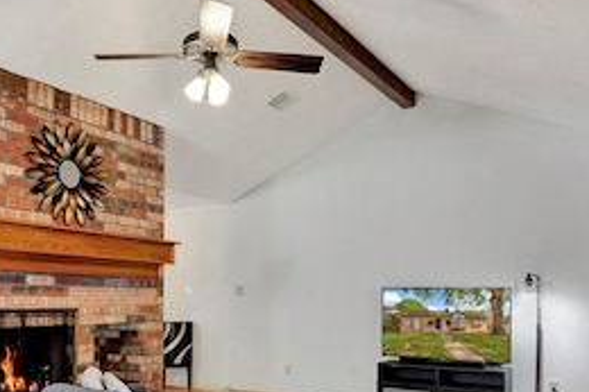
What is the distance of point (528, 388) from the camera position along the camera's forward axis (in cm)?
577

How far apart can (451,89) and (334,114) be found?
122 cm

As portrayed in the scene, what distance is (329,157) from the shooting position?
7.08 metres

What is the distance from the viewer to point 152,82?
4.83 metres

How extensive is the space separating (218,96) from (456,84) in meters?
2.85

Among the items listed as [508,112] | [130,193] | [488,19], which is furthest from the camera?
[508,112]

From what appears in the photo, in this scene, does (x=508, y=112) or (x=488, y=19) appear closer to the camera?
(x=488, y=19)

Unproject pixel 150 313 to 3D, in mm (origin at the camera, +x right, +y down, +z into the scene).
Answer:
(-1262, 1030, 5095)

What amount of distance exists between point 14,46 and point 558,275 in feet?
16.0

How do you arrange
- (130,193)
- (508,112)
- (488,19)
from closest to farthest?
(488,19), (130,193), (508,112)

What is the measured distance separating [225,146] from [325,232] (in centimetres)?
159

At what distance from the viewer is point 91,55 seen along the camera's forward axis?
425cm

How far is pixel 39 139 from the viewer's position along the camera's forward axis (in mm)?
4238

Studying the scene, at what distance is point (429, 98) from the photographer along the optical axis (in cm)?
664

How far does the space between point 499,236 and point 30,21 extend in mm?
4491

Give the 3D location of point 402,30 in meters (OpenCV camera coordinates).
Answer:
(0.69, -1.07, 4.52)

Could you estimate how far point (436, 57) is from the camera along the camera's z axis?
4.94 meters

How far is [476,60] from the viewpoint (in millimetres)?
4715

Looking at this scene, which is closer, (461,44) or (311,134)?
(461,44)

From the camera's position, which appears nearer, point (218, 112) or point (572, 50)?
point (572, 50)

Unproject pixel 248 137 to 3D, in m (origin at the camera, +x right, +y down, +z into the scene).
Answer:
(-0.49, -0.53, 6.14)

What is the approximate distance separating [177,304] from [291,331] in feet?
5.62

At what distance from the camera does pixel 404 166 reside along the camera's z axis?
6.66m
